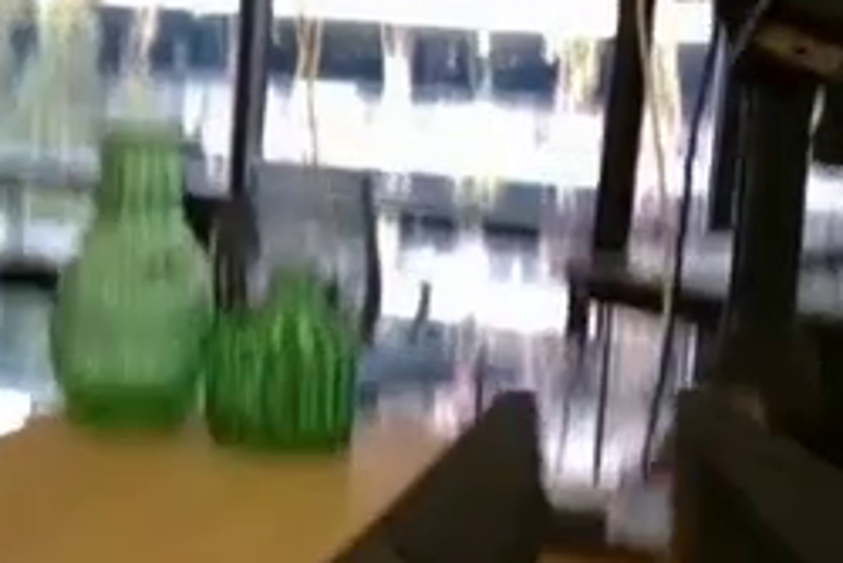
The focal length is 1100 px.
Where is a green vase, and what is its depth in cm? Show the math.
Pixel: (133, 301)
Edge pixels: (131, 126), (131, 429)
Size in the image = 429 - 126 = 303 px
Actual size: about 13.5 cm
Depth = focal length * actual size / size in the image = 1100 * 13.5 / 303 = 49.0 cm
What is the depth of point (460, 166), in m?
3.229
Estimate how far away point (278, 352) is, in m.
0.477
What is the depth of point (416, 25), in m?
3.206
